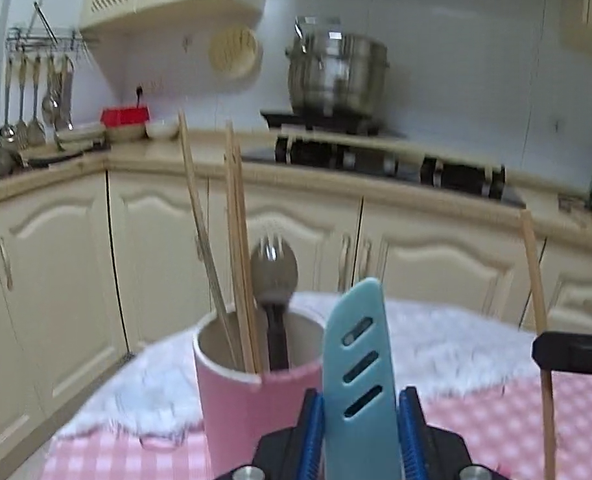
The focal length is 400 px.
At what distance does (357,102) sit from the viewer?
3.475 ft

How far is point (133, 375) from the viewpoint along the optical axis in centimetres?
33.3

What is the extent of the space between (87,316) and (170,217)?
0.447 m

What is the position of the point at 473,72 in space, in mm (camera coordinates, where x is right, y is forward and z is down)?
(566, 1170, -589)

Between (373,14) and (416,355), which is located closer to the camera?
(416,355)

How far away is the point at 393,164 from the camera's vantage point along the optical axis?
3.023 ft

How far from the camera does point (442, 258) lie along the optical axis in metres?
0.819

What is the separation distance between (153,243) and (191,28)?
100.8cm

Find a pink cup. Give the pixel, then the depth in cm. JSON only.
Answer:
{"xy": [251, 405], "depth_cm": 18.5}

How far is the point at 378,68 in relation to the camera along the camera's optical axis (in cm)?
105.0

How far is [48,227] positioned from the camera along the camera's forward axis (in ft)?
3.197

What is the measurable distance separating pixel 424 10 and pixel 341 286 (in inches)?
39.39

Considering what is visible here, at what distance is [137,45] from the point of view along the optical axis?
1.657 meters

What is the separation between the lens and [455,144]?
1.265m

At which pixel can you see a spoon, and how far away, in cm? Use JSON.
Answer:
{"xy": [273, 269], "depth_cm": 25.3}

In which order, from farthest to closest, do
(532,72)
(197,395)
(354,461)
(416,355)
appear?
1. (532,72)
2. (416,355)
3. (197,395)
4. (354,461)

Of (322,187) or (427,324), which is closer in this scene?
(427,324)

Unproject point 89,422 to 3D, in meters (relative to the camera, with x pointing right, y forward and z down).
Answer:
(-0.173, 0.268, 0.137)

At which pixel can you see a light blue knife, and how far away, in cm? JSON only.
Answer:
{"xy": [357, 386], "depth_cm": 10.9}

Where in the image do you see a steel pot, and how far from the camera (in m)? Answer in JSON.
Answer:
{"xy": [335, 68], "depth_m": 1.005}

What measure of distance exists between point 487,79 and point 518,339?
3.497ft
